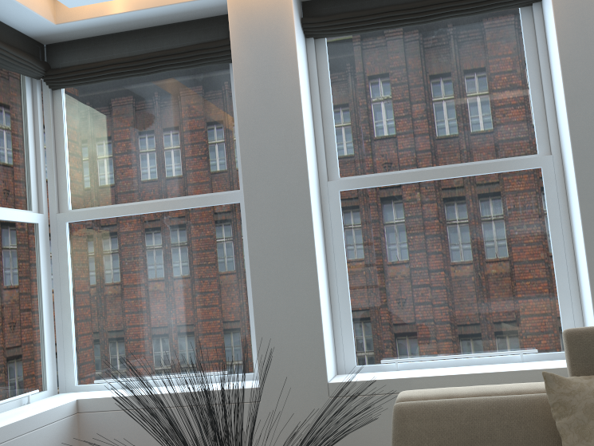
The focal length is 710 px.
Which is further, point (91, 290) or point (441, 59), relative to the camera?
point (91, 290)

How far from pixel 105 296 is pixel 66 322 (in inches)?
12.6

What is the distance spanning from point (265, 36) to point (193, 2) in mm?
523

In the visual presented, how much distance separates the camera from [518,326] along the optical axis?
161 inches

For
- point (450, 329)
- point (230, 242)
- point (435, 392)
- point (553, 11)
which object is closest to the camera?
point (435, 392)

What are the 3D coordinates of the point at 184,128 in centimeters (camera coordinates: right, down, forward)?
(-74, -62, 464)

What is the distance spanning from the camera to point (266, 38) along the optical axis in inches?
164

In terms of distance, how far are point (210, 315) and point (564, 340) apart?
223 centimetres

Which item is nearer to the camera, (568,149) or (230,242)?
(568,149)

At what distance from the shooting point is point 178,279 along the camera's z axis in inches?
179

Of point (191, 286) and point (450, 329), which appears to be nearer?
point (450, 329)

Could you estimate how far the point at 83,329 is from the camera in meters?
4.67

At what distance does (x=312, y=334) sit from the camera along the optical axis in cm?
400

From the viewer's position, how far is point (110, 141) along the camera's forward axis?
4.75 m

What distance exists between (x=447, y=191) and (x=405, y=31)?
1.04 metres

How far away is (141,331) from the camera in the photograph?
15.0 ft

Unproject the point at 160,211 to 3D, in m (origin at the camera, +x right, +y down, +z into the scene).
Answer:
(-0.88, -0.08, 4.60)

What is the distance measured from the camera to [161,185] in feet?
15.3

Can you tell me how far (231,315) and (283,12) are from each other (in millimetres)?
1880

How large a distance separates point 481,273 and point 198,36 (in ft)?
7.62

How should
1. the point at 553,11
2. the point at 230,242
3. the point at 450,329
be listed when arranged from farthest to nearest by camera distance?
the point at 230,242, the point at 450,329, the point at 553,11

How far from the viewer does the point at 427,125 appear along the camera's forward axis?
4.30m

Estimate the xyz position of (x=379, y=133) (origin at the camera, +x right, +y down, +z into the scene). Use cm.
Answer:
(51, -55, 437)
